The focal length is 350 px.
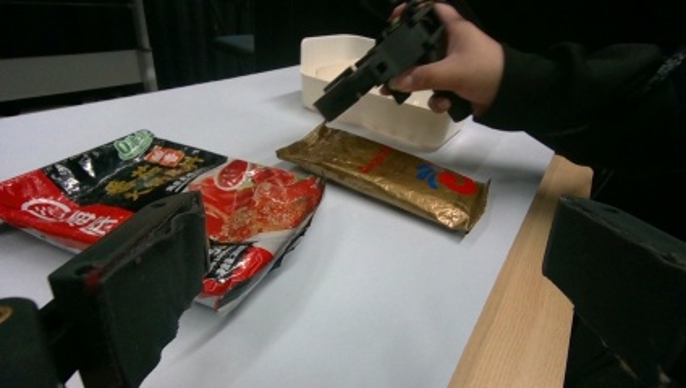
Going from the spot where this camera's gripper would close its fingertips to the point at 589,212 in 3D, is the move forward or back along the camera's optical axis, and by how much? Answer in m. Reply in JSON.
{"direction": "back", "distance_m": 0.034}

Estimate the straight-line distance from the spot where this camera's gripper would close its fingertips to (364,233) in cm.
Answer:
17.1

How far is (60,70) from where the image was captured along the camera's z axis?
144.5 centimetres

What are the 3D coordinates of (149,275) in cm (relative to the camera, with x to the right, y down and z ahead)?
(-3.8, 1.6, 6.8)

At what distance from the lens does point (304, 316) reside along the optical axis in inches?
8.21

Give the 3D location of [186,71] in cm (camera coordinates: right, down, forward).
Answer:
(-107.6, -84.4, 240.5)

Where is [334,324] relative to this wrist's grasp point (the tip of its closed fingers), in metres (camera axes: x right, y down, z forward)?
(-0.015, 0.069, 0.092)

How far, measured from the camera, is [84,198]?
25.8 cm

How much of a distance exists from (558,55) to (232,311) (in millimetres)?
334

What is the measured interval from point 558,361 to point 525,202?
17.1 centimetres

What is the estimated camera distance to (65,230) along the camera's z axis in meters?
0.214

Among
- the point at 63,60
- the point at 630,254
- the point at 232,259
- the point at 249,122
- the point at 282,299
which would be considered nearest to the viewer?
the point at 630,254

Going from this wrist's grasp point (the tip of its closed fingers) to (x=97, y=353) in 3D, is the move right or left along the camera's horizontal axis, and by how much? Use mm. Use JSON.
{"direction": "left", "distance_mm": 51}

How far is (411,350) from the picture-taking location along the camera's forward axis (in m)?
0.197

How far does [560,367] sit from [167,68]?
2620 millimetres

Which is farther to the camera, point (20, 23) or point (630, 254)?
point (20, 23)

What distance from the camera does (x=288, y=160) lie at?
340 mm

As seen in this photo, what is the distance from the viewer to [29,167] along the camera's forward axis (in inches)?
12.01

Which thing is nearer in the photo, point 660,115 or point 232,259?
point 232,259

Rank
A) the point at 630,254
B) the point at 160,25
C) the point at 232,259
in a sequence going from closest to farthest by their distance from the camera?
the point at 630,254 → the point at 232,259 → the point at 160,25

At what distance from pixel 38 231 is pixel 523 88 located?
373mm

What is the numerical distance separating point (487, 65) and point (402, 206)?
0.141 m

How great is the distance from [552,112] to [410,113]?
0.151m

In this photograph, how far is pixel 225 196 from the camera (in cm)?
25.8

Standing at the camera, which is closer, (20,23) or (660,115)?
(660,115)

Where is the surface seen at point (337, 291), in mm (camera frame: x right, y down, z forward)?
(-4, 63, 227)

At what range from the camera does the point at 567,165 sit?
1.636 feet
